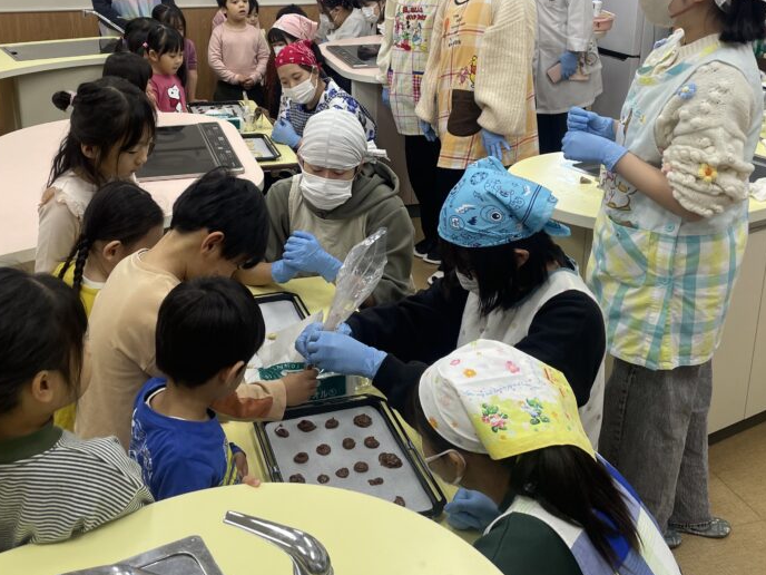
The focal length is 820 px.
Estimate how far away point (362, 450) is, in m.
1.353
